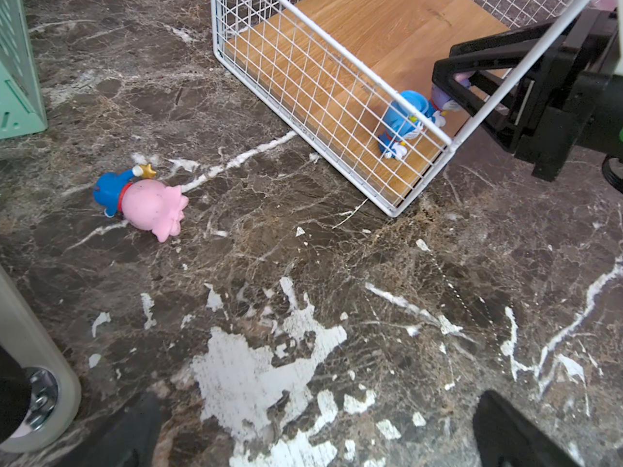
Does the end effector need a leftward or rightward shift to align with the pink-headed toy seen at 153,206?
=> Left, I think.
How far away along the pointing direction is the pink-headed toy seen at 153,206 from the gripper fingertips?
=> About 111 mm, forward only.
